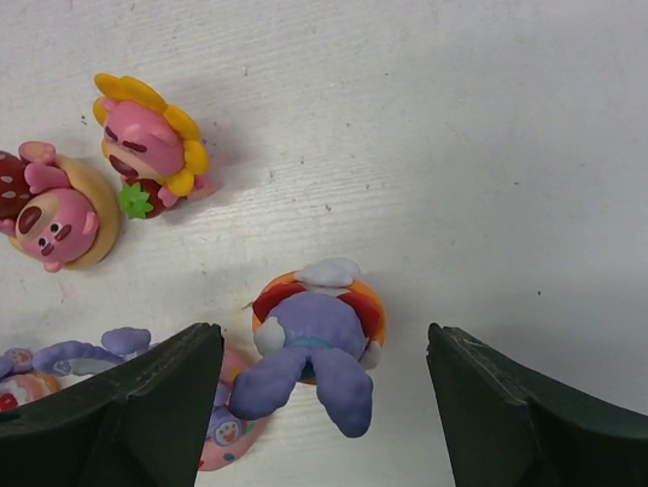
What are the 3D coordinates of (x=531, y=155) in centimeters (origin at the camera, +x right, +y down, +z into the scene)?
(9.4, -4.0, 21.4)

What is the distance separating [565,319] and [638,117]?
0.309ft

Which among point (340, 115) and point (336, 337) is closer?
point (336, 337)

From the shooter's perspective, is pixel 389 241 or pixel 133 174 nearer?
pixel 133 174

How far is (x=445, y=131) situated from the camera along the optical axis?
220 mm

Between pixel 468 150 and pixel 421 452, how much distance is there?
14.1cm

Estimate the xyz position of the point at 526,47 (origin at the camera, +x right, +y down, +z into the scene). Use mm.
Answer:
(92, -89, 216)

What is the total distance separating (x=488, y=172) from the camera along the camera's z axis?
8.52 inches

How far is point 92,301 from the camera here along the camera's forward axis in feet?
0.809

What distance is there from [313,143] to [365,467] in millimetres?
156

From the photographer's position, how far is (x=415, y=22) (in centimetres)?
22.4

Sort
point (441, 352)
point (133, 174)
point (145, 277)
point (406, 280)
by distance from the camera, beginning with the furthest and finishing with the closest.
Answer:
point (145, 277) → point (406, 280) → point (133, 174) → point (441, 352)

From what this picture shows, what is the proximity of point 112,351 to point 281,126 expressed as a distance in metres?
0.129

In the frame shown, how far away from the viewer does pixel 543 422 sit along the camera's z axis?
0.235ft

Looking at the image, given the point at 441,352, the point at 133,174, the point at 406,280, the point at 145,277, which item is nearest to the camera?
the point at 441,352

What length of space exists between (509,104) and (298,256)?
0.120 metres

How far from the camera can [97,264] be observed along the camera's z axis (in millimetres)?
247

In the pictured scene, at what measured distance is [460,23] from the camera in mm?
221

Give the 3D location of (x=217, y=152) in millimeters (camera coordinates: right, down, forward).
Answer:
(-53, -45, 238)

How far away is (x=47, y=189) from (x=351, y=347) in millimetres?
164

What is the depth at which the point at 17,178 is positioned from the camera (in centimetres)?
20.9

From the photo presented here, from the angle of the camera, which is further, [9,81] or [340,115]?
[9,81]

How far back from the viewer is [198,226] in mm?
238
